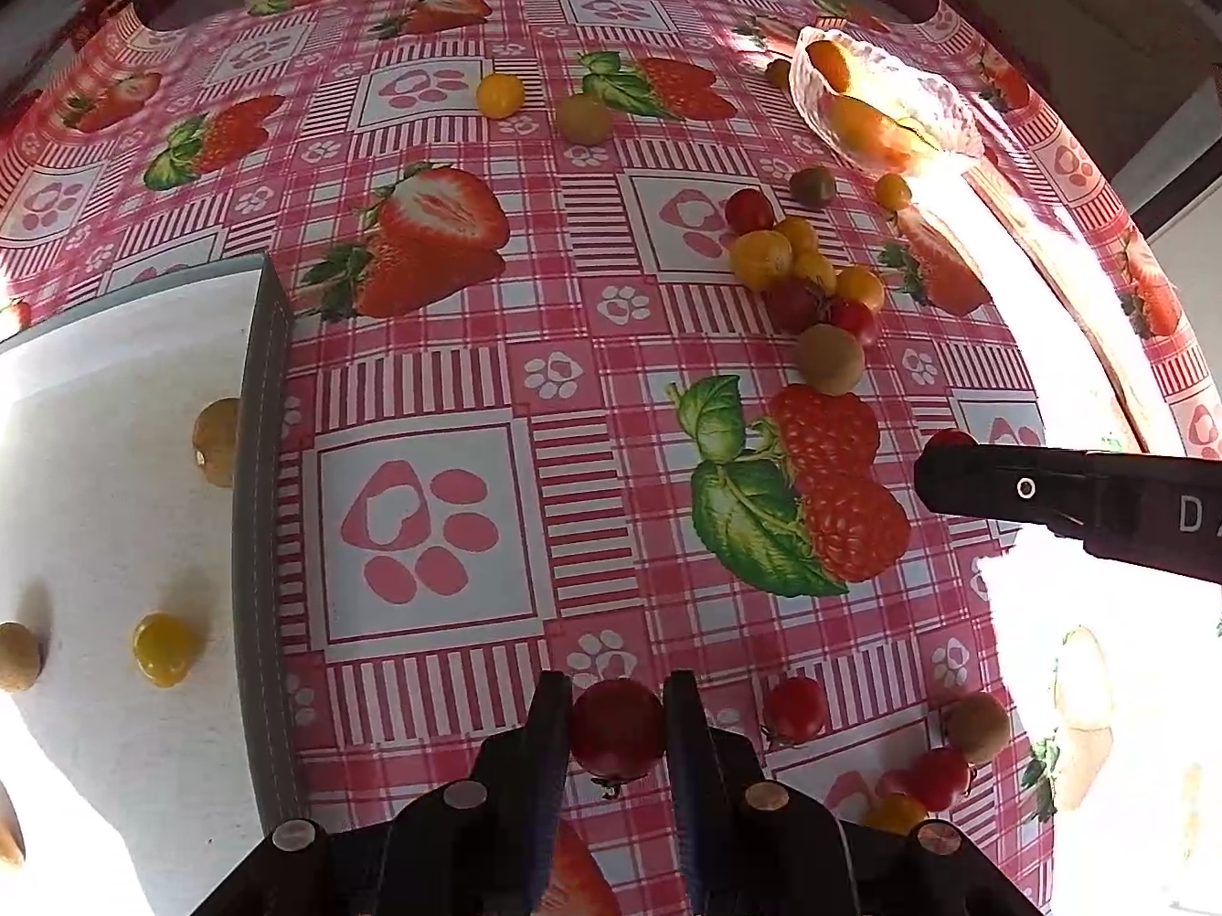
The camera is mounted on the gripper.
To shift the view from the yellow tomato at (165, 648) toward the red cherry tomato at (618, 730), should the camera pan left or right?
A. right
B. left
A
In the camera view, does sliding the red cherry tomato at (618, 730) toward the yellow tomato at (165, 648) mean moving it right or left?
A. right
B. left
B
